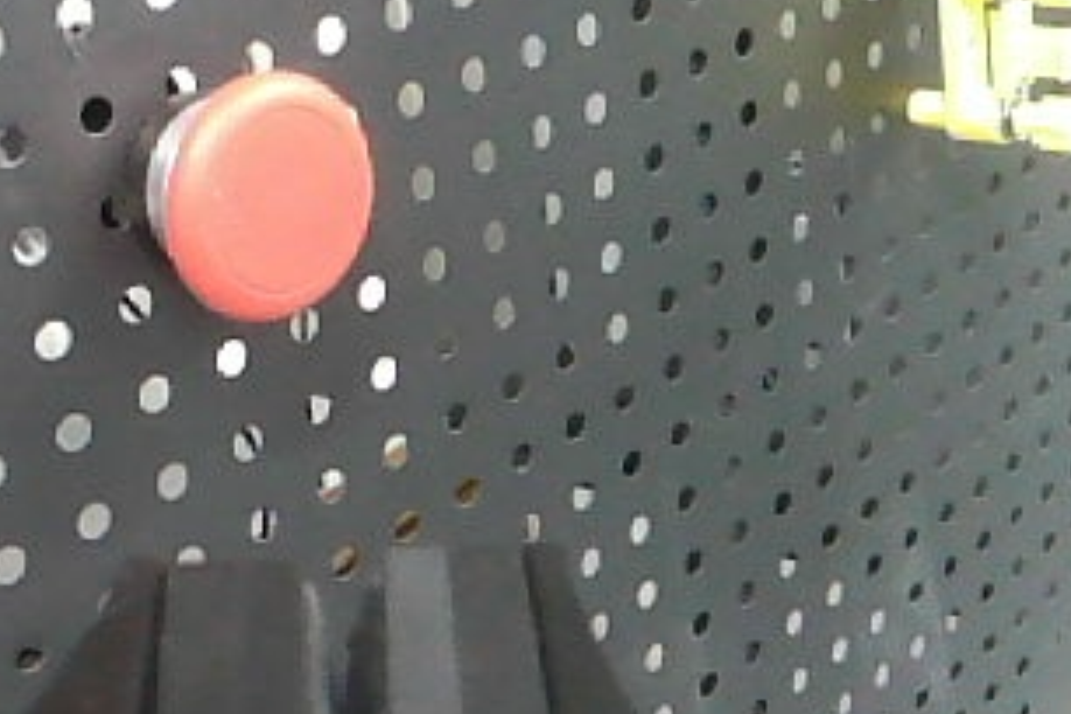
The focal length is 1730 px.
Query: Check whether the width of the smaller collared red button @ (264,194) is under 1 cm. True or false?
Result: False.
